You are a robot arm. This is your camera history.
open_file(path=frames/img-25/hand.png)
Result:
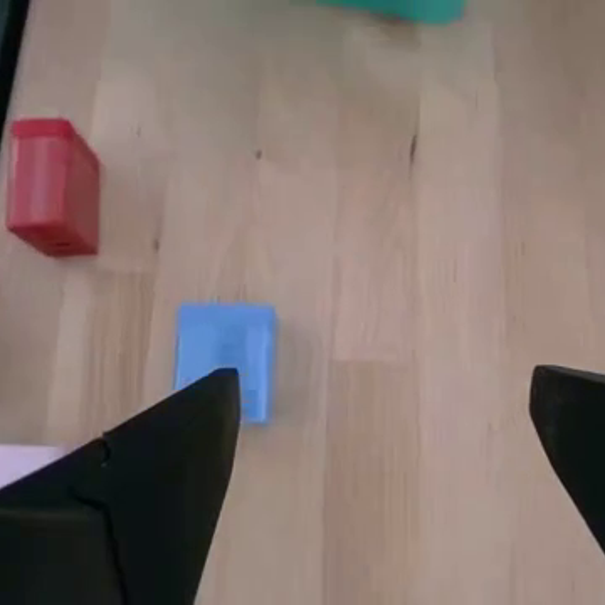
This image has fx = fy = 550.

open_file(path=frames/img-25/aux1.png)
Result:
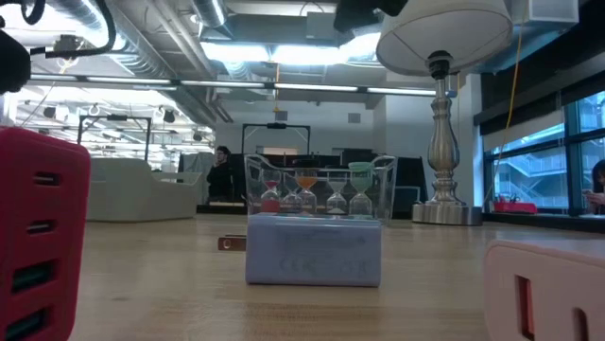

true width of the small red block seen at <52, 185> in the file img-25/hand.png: 47 millimetres
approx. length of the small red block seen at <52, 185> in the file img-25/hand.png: 67 millimetres
